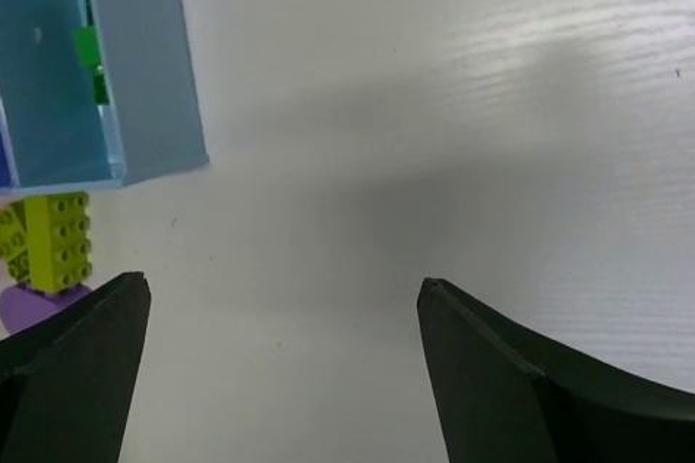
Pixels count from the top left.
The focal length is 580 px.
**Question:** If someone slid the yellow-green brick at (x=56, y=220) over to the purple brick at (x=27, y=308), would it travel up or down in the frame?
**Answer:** down

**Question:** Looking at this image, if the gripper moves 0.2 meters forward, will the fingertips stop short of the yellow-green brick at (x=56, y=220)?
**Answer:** no

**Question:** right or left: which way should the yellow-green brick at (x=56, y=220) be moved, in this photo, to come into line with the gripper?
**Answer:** right

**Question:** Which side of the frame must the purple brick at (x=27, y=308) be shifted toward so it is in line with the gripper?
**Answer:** right

